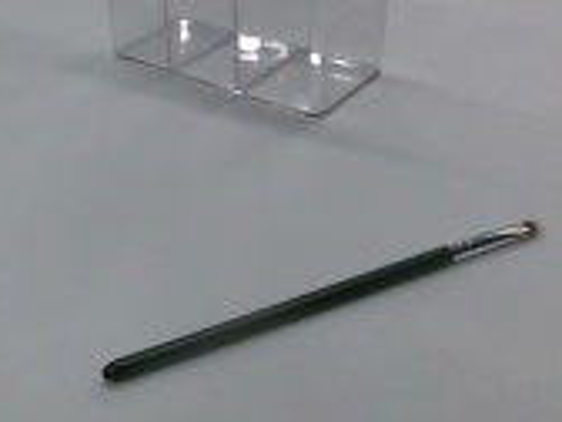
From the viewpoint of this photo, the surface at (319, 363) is 8.2 in away.
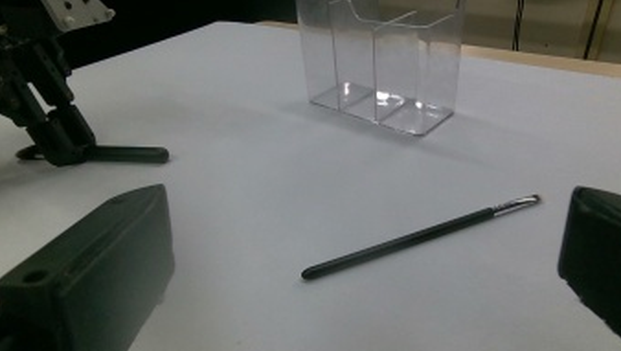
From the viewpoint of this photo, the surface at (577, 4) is 47.8 in away.
